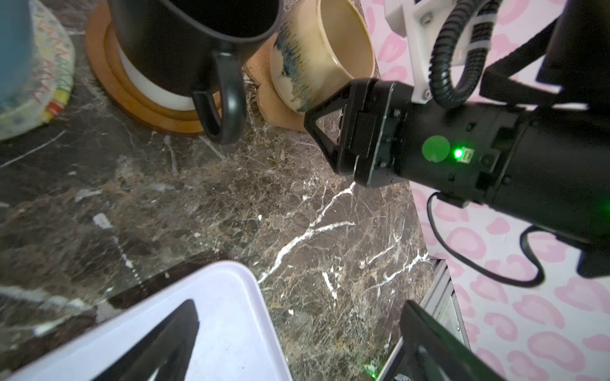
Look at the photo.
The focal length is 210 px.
Please compute the straight-line distance between the surface at (442, 347) and the surface at (363, 265).
a. 2.8 centimetres b. 12.3 centimetres c. 25.7 centimetres d. 5.9 centimetres

c. 25.7 centimetres

Could you estimate how far the surface at (545, 124) is from the camera?
a. 10.3 centimetres b. 5.5 centimetres

a. 10.3 centimetres

How far back from the lens is the surface at (470, 131)?
a. 6.3 centimetres b. 12.1 centimetres

b. 12.1 centimetres

how far away is the surface at (47, 126) from the camera in this shot
a. 13.7 centimetres b. 20.3 centimetres

a. 13.7 centimetres

